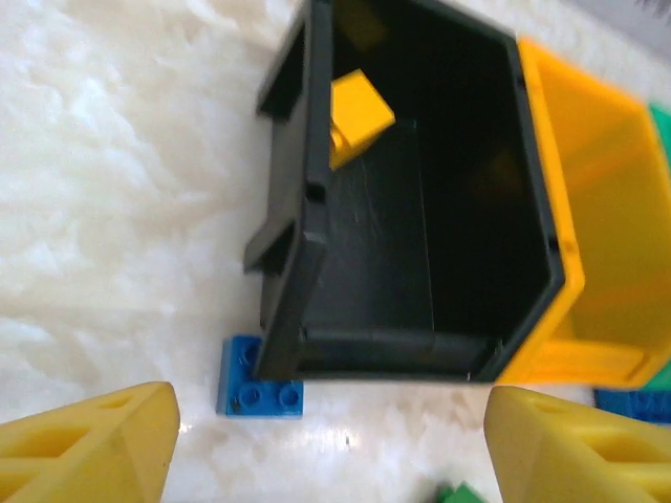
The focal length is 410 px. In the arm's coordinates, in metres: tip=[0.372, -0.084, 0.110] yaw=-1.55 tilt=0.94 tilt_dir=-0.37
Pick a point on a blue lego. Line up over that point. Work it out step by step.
Blue lego: pixel (245, 397)
Where the gripper would land: (236, 411)
Gap right in the image ~ 0.002 m
Gap up in the image ~ 0.005 m
Image right, in the arm's axes = (cos(yaw), sin(yaw)) = (cos(-1.55), sin(-1.55)) = (0.021, -1.000)
Image up, in the arm's axes = (-sin(yaw), cos(yaw)) = (1.000, 0.021)
Move = gap right * image right + gap up * image up = 0.002 * (0.021, -1.000) + 0.005 * (1.000, 0.021) = (0.005, -0.002) m
Goal = tip + move = (0.372, -0.084) + (0.005, -0.002) = (0.377, -0.086) m
Distance to move = sqrt(0.005**2 + (-0.002)**2) = 0.005 m
Lined up before moving (within 0.02 m)? 0.005 < 0.02, so yes
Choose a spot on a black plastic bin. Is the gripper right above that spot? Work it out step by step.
Black plastic bin: pixel (409, 261)
Where the gripper would land: (236, 411)
Gap right in the image ~ 0.097 m
Gap up in the image ~ 0.084 m
Image right, in the arm's axes = (cos(yaw), sin(yaw)) = (cos(-1.55), sin(-1.55)) = (0.021, -1.000)
Image up, in the arm's axes = (-sin(yaw), cos(yaw)) = (1.000, 0.021)
Move = gap right * image right + gap up * image up = 0.097 * (0.021, -1.000) + 0.084 * (1.000, 0.021) = (0.086, -0.095) m
Goal = tip + move = (0.372, -0.084) + (0.086, -0.095) = (0.458, -0.179) m
Distance to move = sqrt(0.086**2 + (-0.095)**2) = 0.128 m
Lined up (within 0.02 m)? 0.128 >= 0.02, so no
